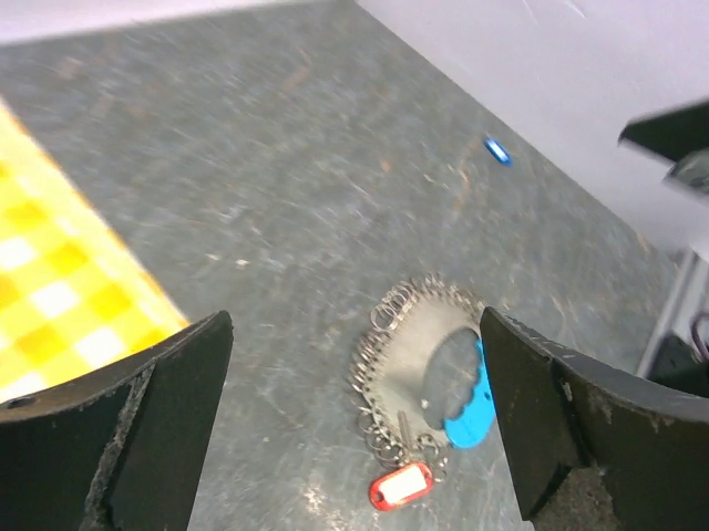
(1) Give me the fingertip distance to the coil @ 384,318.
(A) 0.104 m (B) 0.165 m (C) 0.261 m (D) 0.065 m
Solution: C
